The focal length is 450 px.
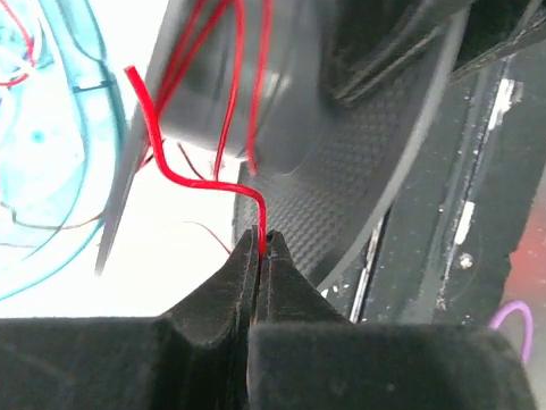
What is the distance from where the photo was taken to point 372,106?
0.13 metres

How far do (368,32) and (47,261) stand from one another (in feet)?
0.58

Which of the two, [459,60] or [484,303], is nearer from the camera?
[459,60]

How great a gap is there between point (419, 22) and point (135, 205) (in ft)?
0.78

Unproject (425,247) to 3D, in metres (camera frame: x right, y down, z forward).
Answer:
(0.122, 0.034, 0.355)

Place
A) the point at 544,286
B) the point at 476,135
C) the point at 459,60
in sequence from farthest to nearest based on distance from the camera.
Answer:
the point at 544,286
the point at 476,135
the point at 459,60

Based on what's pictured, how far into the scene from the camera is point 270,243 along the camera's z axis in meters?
0.13

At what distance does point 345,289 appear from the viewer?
0.36 m

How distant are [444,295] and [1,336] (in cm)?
37.9

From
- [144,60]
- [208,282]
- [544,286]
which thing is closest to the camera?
[208,282]

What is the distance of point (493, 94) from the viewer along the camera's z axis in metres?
0.33

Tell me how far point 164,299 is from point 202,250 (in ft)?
0.15

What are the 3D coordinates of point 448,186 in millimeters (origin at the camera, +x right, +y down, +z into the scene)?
(137, -14, 343)

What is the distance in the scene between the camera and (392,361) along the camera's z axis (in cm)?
3.2

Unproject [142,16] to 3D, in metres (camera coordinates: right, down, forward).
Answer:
(-0.078, -0.113, 0.262)

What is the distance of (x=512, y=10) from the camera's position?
107 mm

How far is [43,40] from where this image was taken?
25.3cm

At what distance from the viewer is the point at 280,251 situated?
12.3 centimetres

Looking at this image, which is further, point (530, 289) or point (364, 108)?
point (530, 289)

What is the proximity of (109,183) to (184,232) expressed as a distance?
0.11m

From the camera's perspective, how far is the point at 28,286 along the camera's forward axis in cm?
21.5

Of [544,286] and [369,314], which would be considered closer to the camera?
[369,314]
